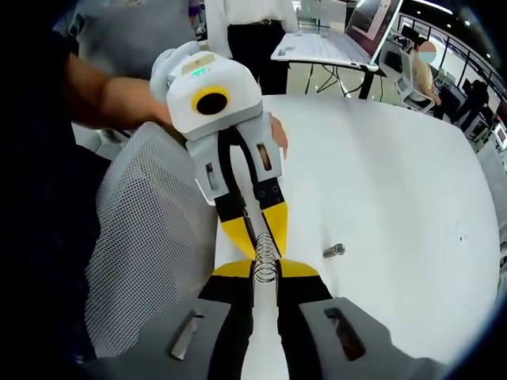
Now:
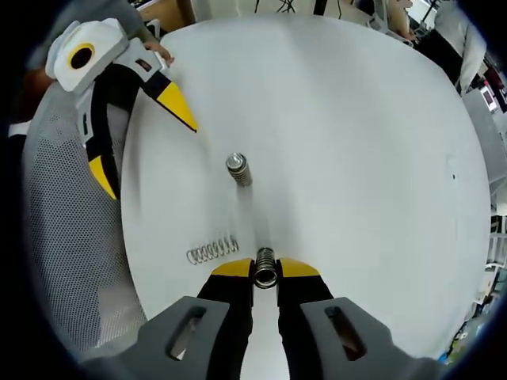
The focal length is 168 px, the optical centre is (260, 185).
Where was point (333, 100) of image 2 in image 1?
[381, 200]
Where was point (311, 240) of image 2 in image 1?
[361, 293]
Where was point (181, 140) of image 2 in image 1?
hidden
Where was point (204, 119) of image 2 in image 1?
[300, 209]
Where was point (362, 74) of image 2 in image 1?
[400, 171]
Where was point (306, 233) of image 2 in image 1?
[359, 289]
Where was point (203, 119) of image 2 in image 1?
[298, 209]
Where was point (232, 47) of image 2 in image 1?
[311, 139]
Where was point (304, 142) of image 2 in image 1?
[363, 233]
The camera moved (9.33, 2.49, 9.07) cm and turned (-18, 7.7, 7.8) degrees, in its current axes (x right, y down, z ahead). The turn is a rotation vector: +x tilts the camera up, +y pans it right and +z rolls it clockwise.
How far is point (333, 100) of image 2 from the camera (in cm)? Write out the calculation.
In image 1: (381, 200)
Lens distortion: too large to triangulate
Depth by eye ≈ 18.4 cm
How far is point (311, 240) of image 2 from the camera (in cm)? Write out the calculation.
In image 1: (361, 293)
Lens distortion: too large to triangulate
Depth by eye ≈ 15.3 cm
